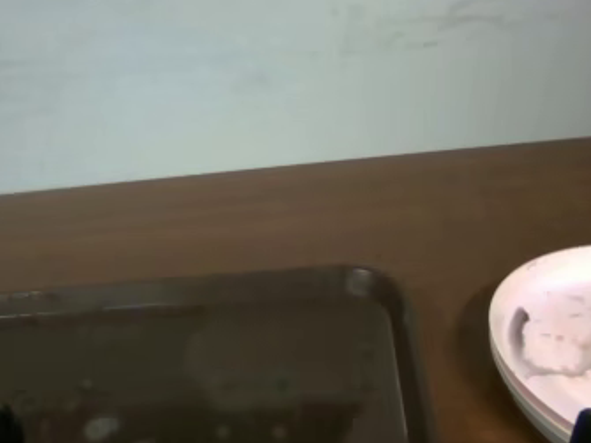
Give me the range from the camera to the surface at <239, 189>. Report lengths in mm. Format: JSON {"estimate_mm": 596}
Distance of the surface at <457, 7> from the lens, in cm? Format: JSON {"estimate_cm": 53.7}
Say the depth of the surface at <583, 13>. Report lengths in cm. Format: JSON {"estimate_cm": 52.9}
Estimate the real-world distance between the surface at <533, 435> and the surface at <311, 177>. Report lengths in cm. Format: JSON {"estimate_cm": 36.2}
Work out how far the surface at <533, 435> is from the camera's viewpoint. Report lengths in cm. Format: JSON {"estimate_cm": 28.7}
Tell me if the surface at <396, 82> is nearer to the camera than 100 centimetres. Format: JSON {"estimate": true}
